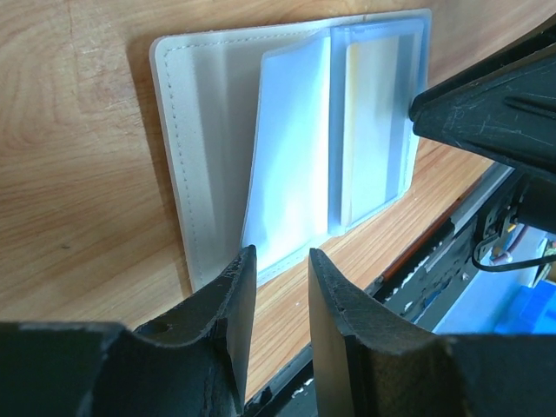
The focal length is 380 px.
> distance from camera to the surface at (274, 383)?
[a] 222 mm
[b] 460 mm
a
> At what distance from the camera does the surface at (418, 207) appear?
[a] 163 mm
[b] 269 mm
b
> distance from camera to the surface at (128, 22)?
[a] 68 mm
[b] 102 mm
b
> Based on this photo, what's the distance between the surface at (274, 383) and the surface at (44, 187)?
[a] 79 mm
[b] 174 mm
b
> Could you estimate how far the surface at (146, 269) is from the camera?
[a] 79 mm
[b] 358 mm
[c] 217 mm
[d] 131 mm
d
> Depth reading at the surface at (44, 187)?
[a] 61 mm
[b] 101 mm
b
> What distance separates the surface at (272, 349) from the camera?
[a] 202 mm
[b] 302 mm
a
